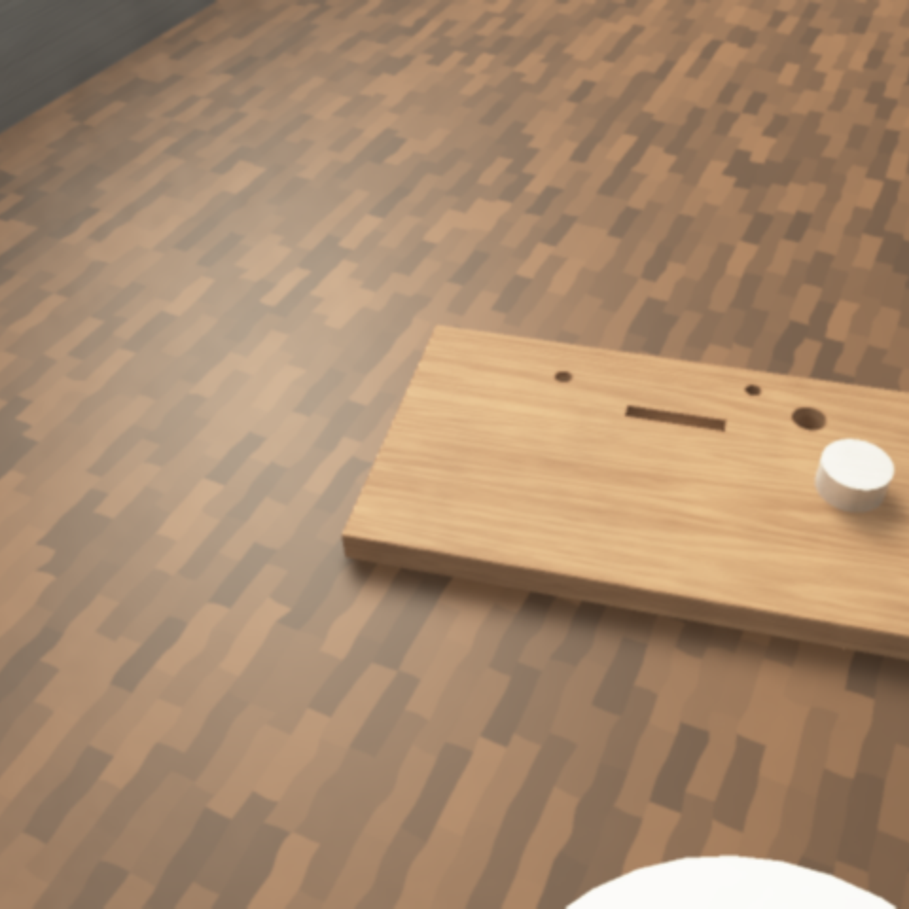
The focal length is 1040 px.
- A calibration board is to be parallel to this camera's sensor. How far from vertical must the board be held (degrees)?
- 45 deg
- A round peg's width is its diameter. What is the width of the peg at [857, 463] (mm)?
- 22 mm
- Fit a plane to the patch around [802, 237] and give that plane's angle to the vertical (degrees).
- 90 deg
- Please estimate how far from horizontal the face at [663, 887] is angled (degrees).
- 0 deg
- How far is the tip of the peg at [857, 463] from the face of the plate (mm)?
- 11 mm
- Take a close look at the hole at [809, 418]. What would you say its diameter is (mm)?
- 12 mm
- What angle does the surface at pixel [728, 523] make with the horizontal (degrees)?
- 0 deg
